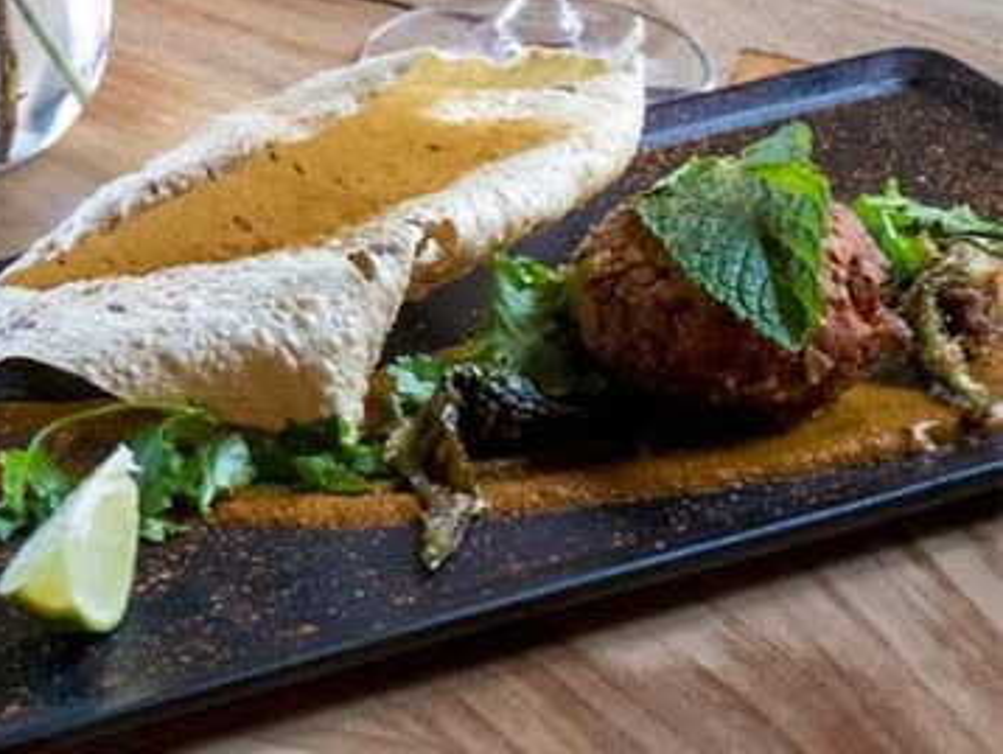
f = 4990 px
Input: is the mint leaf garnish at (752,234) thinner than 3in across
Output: Yep
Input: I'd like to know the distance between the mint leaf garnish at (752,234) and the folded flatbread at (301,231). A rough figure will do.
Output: 4in
